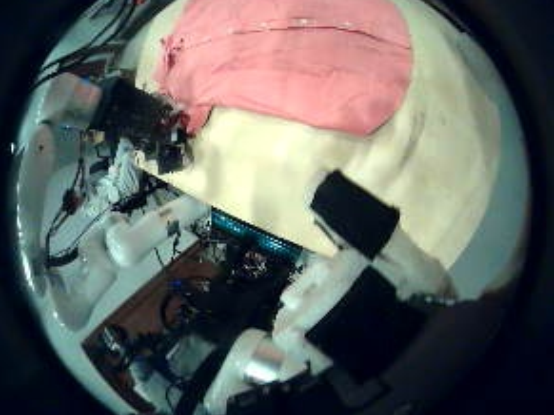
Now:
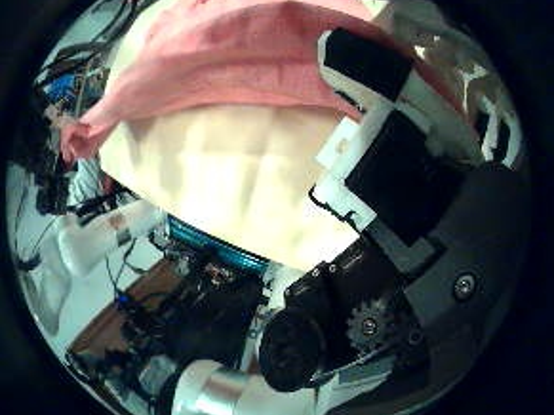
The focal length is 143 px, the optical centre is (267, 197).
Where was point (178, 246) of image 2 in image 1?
[216, 235]
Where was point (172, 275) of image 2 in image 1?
[205, 260]
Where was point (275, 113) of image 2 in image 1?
[314, 129]
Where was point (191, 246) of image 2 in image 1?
[232, 235]
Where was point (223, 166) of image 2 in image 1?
[269, 171]
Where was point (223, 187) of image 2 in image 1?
[269, 188]
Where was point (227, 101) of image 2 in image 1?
[272, 116]
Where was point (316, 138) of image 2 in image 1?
[348, 151]
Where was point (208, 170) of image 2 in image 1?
[255, 174]
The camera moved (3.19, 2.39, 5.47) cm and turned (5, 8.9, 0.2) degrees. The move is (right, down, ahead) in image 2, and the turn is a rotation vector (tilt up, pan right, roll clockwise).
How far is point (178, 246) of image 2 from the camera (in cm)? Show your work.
In image 1: (216, 235)
Lens distortion: too large to triangulate
Depth by eye ≈ 41.3 cm
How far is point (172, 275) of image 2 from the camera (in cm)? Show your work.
In image 1: (205, 260)
Lens distortion: too large to triangulate
Depth by eye ≈ 122.8 cm
